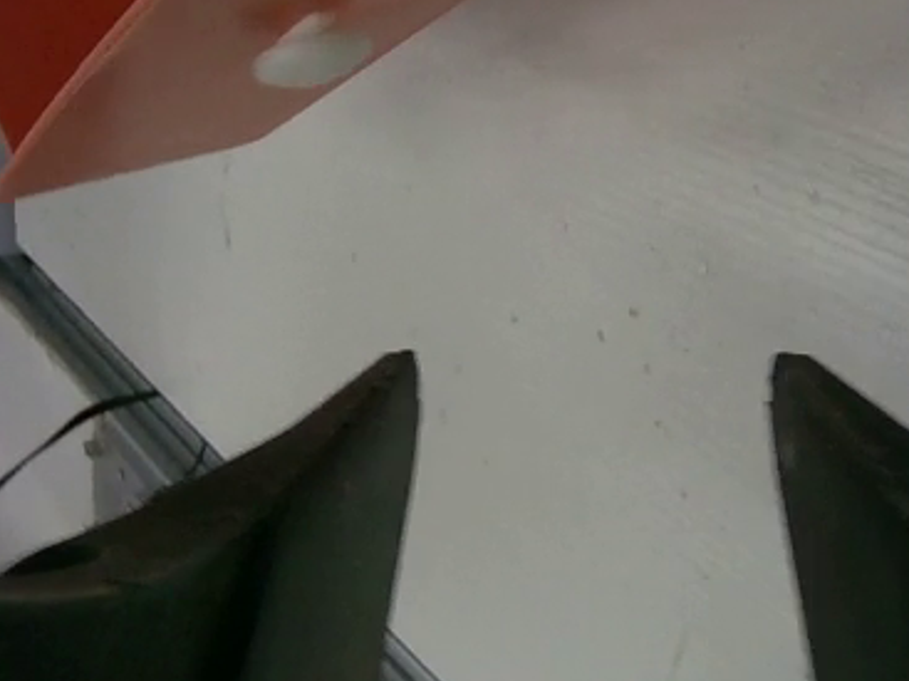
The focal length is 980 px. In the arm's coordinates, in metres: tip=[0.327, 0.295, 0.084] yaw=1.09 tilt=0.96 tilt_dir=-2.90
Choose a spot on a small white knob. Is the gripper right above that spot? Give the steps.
Small white knob: at (305, 50)
Going straight down, the gripper lands at: (883, 276)
Gap right in the picture ~ -0.056 m
Gap up in the picture ~ 0.051 m
Picture right, in the arm's axes = (cos(yaw), sin(yaw)) = (cos(1.09), sin(1.09)) = (0.462, 0.887)
Picture up, in the arm's axes = (-sin(yaw), cos(yaw)) = (-0.887, 0.462)
Move = gap right * picture right + gap up * picture up = -0.056 * (0.462, 0.887) + 0.051 * (-0.887, 0.462) = (-0.071, -0.026) m
Target = tip + move = (0.327, 0.295) + (-0.071, -0.026) = (0.256, 0.269) m
Length of the move = sqrt((-0.071)**2 + (-0.026)**2) = 0.076 m
Lined up (within 0.02 m)? 0.076 >= 0.02, so no
